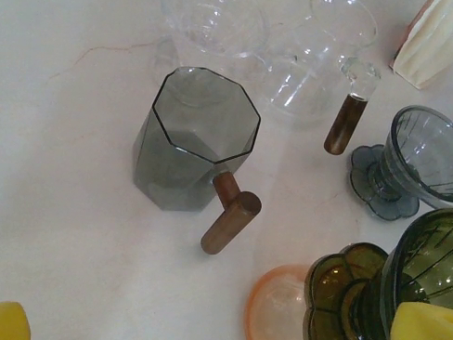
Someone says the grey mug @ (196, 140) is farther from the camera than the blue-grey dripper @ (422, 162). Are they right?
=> no
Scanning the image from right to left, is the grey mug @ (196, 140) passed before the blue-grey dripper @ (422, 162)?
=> no
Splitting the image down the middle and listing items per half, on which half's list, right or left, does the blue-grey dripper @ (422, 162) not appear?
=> left
